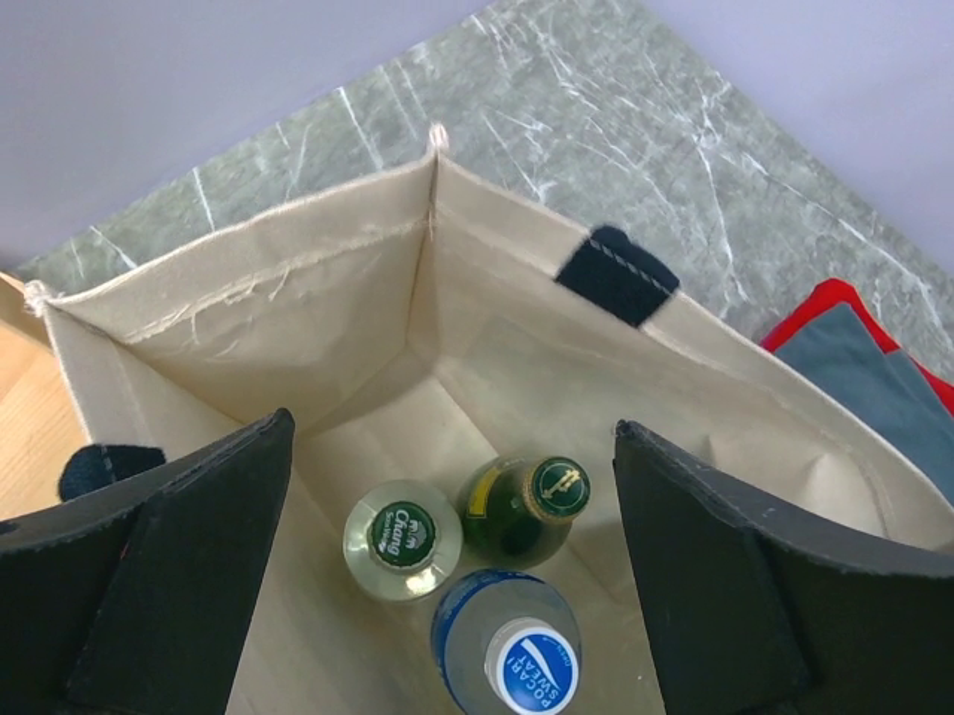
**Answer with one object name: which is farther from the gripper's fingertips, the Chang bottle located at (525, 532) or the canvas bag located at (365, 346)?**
The canvas bag

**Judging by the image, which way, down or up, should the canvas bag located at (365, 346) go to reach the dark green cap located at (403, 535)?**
Down

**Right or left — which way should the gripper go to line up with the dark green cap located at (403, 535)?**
Left

